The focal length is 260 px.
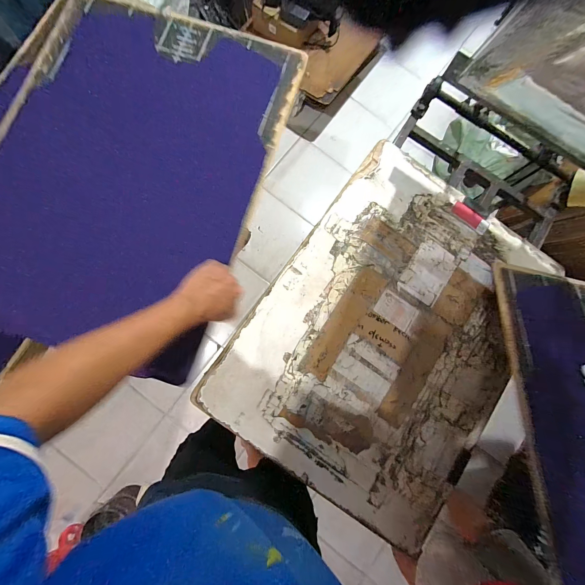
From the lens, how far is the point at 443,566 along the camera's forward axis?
852mm

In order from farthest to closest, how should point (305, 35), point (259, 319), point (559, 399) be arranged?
point (305, 35) > point (559, 399) > point (259, 319)

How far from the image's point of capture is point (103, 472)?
1240 millimetres

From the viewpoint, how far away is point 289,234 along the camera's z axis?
1469 mm

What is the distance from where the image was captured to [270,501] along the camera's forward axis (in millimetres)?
685

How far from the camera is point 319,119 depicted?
1.61m

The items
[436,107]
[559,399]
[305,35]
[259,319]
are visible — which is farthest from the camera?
[436,107]

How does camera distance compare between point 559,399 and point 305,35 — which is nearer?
point 559,399

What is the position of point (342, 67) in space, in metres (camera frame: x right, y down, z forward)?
(0.274, -1.240, 1.458)

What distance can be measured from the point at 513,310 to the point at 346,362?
0.41m

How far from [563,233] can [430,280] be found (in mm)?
1219

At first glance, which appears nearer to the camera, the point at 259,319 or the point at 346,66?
the point at 259,319

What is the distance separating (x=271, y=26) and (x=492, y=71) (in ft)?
4.61

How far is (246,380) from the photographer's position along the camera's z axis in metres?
0.58

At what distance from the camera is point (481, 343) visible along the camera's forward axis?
65.9 centimetres

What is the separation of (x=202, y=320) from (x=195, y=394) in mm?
225

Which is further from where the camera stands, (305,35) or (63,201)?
(305,35)

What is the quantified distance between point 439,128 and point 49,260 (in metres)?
2.12

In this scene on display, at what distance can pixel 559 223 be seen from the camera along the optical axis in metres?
1.32

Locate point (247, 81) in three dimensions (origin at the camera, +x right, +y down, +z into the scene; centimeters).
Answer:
(-11.7, -55.1, 69.1)

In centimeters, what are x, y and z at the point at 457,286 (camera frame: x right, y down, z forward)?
(41.9, -1.6, 67.1)

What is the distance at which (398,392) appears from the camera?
62.0 centimetres

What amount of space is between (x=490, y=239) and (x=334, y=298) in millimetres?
461
